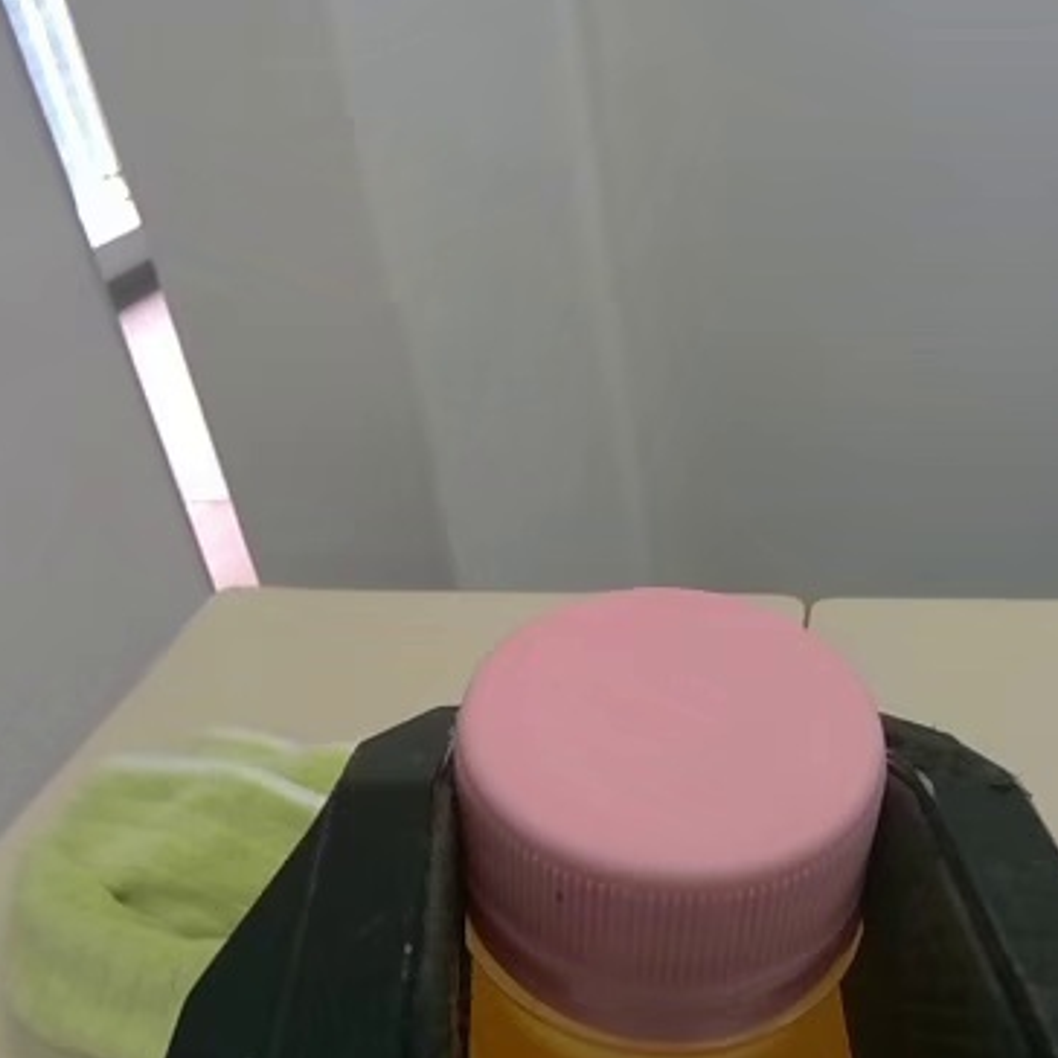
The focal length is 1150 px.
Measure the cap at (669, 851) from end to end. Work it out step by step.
Actual size ≈ 3.5 cm
Edges: (669, 591), (669, 1042)
Apparent size = 1042 − 591 = 451 px
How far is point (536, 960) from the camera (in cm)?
7.8
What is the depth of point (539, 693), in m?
0.09
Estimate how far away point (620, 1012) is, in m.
0.08
